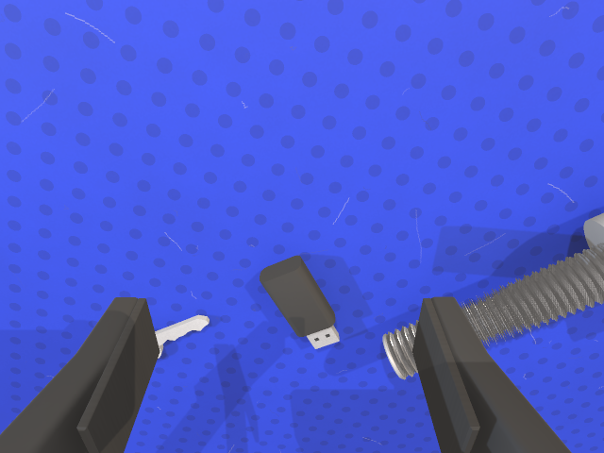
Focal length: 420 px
(1) Does the bolt sit on the left-hand side of the gripper in this picture? Yes or no?
Solution: No.
(2) Does pixel (x=349, y=102) sit on the left-hand side of the gripper in this picture? Yes or no?
Solution: No.
(3) Does pixel (x=223, y=370) sit on the left-hand side of the gripper in this picture? Yes or no?
Solution: Yes.
(4) Does pixel (x=544, y=4) sit on the left-hand side of the gripper in this picture? Yes or no?
Solution: No.
(5) Report the distance the USB stick lies ahead of the fingertips along the gripper's heading.
Solution: Approx. 4.2cm.
